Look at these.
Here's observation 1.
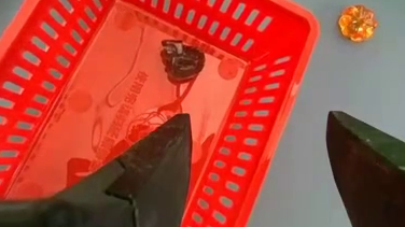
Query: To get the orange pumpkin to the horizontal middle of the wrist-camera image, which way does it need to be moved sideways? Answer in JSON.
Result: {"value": "left"}
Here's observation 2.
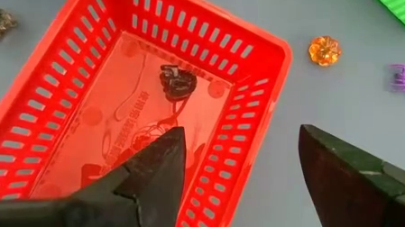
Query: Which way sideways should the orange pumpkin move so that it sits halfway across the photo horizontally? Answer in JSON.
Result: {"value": "left"}
